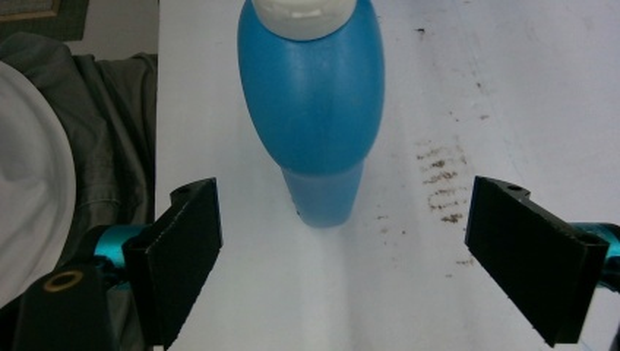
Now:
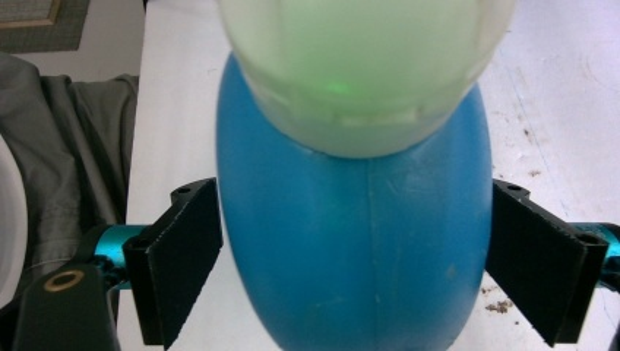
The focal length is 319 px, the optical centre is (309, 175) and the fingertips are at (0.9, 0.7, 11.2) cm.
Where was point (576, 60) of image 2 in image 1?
[523, 25]
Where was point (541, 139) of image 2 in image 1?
[491, 90]
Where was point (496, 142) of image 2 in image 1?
[454, 93]
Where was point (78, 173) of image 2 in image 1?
[110, 133]
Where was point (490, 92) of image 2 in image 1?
[451, 53]
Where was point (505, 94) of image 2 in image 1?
[463, 55]
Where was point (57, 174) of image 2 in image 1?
[93, 134]
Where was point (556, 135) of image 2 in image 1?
[503, 86]
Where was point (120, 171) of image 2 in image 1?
[143, 132]
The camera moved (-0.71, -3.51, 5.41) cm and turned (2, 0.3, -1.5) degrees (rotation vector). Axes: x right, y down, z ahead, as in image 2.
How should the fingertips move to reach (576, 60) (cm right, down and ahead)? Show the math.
Same point in image 1: (523, 25)
Lens distortion: small
With the camera's turn undone = (523, 25) rotated by (-2, -0.3, 1.5) degrees = (521, 44)
Parallax in x = 521 - 576 = -55 px
Pixels from centre = 521 - 309 = 212 px
Depth = (focal length × move right - pixels from centre × move ahead) / parallax = (319 × (-0.71) - 212 × 5.41) / (-55) = (-226.49 - 1146.92) / (-55) = -1373.41 / (-55) = 25.0 cm
Right of the camera ≈ 21.2 cm
Down from the camera ≈ -9.1 cm
From the fingertips = (right, down, depth) - fingertips = (21.2, -9.1, 25.0) - (0.9, 0.7, 11.2) = (20.3, -9.8, 13.8) cm
Between the fingers? no
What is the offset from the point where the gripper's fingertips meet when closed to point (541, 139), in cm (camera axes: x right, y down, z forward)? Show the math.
Same point in image 1: (491, 90)
Lens distortion: small
With the camera's turn undone = (491, 90) rotated by (-2, -0.3, 1.5) degrees = (489, 107)
Parallax in x = 489 - 541 = -52 px
Pixels from centre = 489 - 309 = 180 px
Depth = (focal length × move right - pixels from centre × move ahead) / parallax = (319 × (-0.71) - 180 × 5.41) / (-52) = (-226.49 - 973.8) / (-52) = -1200.29 / (-52) = 23.1 cm
Right of the camera ≈ 17.0 cm
Down from the camera ≈ -2.6 cm
From the fingertips = (right, down, depth) - fingertips = (17.0, -2.6, 23.1) - (0.9, 0.7, 11.2) = (16.1, -3.3, 11.9) cm
Between the fingers? no
